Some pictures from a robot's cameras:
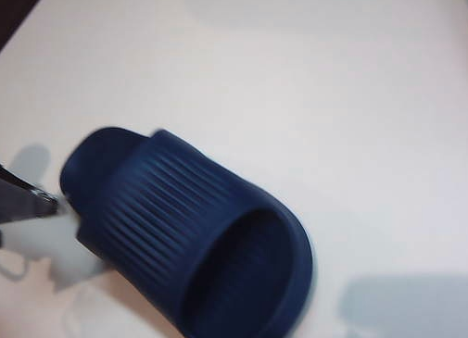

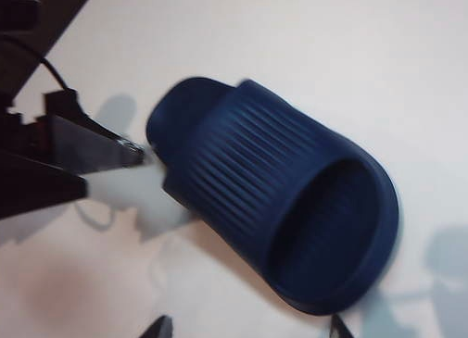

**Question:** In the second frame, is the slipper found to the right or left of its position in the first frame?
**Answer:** right

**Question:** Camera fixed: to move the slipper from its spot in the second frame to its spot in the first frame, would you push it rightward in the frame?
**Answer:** no

